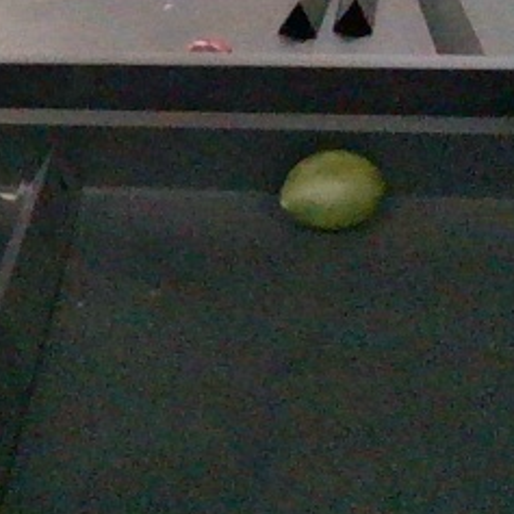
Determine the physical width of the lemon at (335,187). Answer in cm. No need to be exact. 9 cm
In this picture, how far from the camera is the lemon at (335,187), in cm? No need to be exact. 75 cm
